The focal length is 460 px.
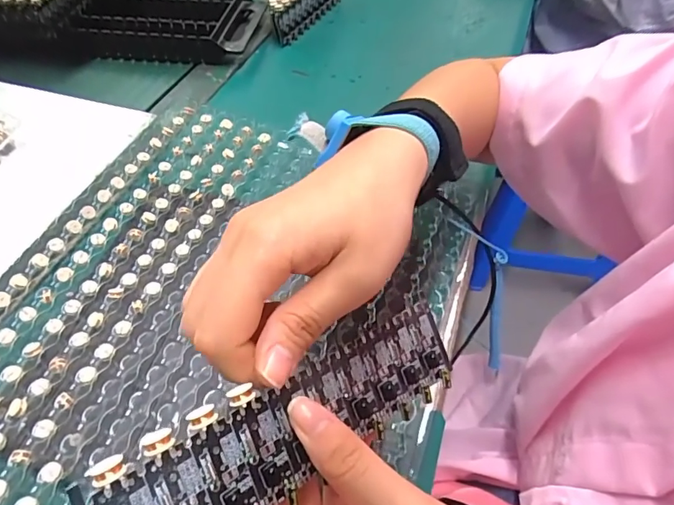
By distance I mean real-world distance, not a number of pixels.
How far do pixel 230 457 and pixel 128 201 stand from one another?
271mm

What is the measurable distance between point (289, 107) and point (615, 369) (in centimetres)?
44.8

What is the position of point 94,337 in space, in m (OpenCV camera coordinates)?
(-0.160, 0.056, 0.292)

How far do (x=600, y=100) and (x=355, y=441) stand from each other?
0.743 feet

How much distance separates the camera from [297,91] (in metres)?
0.552

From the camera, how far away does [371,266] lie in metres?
0.174

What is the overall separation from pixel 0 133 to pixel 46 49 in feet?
0.674

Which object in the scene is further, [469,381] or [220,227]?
[469,381]

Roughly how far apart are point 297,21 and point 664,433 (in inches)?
22.68

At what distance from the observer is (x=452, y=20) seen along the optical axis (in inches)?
25.87

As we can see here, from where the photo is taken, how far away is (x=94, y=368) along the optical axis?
27.9 centimetres

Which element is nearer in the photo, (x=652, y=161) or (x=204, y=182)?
(x=652, y=161)

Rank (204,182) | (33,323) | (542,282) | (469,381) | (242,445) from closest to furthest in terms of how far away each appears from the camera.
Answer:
(242,445) → (33,323) → (204,182) → (469,381) → (542,282)

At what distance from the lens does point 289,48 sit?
575 mm

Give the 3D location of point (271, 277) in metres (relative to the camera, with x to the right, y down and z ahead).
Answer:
(-0.024, 0.009, 0.163)

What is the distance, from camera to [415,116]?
0.752 feet

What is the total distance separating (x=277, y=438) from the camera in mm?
167

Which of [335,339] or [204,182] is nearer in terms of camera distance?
[335,339]

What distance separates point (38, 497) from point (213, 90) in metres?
0.426

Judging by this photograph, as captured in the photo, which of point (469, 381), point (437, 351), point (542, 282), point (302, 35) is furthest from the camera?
point (542, 282)

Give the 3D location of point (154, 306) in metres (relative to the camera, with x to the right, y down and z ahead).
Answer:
(-0.127, 0.037, 0.310)

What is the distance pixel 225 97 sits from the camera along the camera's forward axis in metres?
0.534

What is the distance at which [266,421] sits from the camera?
0.545ft
